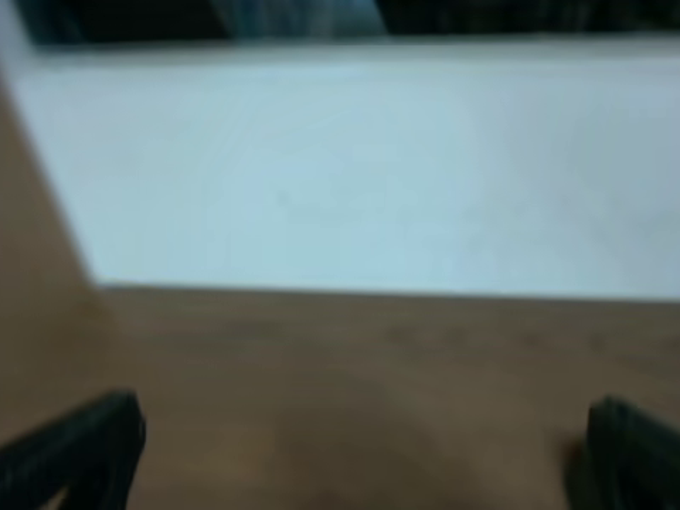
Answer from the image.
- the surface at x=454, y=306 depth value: 72 cm
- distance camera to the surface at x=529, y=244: 68 cm
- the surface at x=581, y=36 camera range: 52 cm
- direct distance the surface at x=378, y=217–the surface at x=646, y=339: 42 cm
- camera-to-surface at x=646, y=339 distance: 63 cm
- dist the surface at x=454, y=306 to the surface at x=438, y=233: 12 cm
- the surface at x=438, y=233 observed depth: 69 cm
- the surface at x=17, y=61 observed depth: 65 cm
